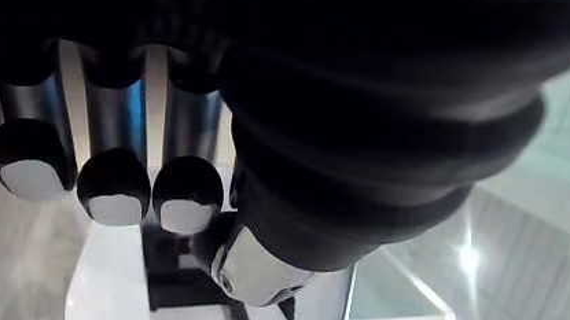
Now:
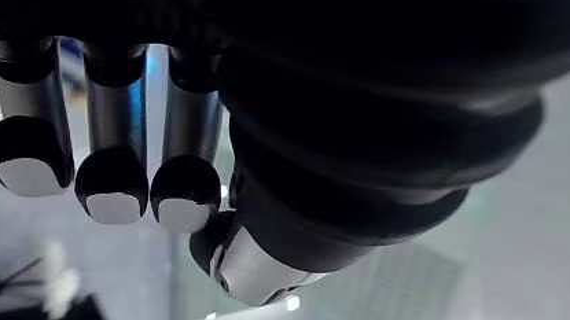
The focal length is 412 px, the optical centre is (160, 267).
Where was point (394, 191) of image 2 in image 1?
on the gripper
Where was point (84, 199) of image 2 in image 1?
on the gripper
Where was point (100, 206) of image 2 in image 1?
on the gripper
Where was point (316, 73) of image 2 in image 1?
on the gripper
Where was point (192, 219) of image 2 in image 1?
on the gripper
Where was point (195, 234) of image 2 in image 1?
on the gripper
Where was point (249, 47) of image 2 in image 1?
on the gripper
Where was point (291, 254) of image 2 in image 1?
on the gripper
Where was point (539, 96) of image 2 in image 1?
on the gripper
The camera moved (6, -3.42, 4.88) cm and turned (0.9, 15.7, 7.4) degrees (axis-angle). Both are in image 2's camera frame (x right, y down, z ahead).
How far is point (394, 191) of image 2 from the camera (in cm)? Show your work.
Same point in image 1: it moves with the camera, so can't triangulate
Depth by eye: about 6.0 cm
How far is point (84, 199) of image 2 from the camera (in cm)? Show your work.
Same point in image 1: it moves with the camera, so can't triangulate
Depth by eye: about 11.3 cm
